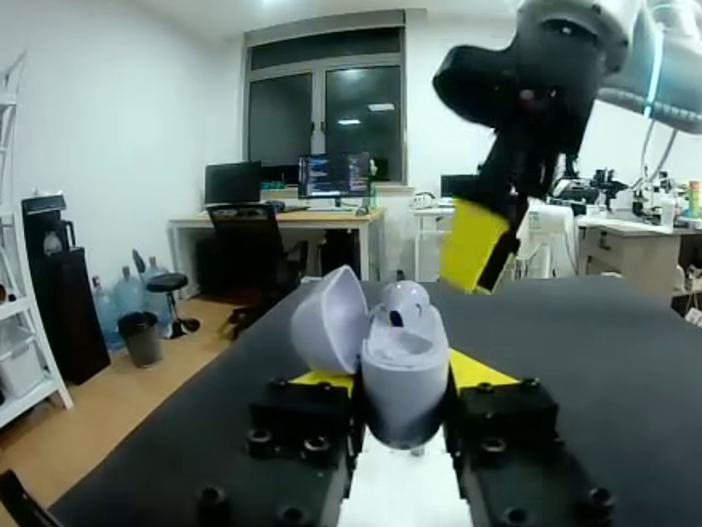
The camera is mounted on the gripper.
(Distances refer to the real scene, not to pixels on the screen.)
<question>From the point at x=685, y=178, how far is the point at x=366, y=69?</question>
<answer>3.18 meters</answer>
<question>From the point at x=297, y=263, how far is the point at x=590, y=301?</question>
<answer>1.79 meters</answer>
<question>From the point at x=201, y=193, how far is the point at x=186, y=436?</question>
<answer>2.99 meters</answer>
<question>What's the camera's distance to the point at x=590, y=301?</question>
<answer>0.47 meters</answer>
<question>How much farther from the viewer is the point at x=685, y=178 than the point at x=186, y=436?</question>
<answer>1.54 meters</answer>
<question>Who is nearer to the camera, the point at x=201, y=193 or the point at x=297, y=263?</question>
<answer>the point at x=297, y=263</answer>
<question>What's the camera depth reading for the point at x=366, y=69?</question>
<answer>2.74 meters</answer>
